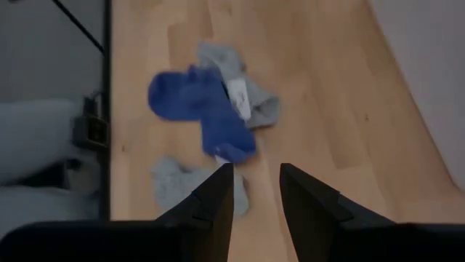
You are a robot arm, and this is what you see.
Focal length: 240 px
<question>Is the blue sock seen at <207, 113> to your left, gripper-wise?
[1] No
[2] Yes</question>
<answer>2</answer>
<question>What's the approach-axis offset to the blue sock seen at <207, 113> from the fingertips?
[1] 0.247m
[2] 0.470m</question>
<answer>1</answer>
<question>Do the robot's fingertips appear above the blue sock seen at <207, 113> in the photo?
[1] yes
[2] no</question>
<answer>2</answer>
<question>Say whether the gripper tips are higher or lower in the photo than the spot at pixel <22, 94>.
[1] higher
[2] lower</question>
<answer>2</answer>
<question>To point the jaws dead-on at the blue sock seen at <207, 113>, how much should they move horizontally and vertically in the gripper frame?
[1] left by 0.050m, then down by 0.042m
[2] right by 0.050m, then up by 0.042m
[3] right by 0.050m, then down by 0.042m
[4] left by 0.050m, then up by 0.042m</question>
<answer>1</answer>
